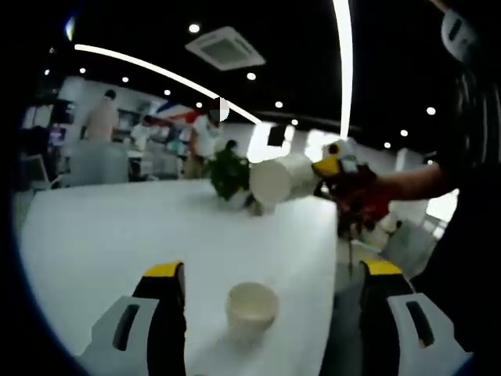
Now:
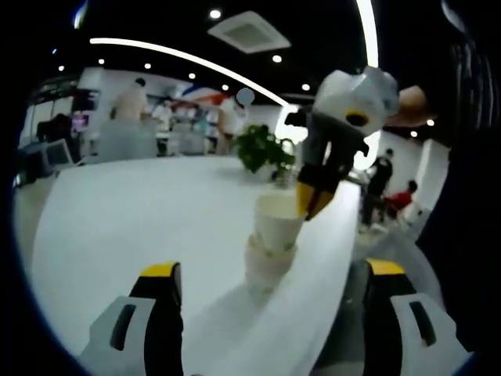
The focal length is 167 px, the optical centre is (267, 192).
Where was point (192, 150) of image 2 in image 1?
[166, 171]
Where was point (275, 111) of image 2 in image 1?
[248, 129]
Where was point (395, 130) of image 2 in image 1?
[368, 143]
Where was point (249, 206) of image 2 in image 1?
[223, 240]
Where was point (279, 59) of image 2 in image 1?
[253, 77]
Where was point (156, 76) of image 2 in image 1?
[132, 91]
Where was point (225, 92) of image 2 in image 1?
[198, 109]
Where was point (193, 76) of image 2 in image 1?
[168, 92]
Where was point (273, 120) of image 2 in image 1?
[246, 139]
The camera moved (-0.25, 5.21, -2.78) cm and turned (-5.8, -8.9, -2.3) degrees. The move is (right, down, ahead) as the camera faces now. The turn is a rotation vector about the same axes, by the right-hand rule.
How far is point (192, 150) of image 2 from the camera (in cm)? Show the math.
Same point in image 1: (166, 171)
Lens distortion: too large to triangulate
Estimated depth ~ 244.7 cm
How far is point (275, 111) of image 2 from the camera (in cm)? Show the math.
Same point in image 1: (248, 129)
Lens distortion: too large to triangulate
Estimated depth ~ 560.2 cm
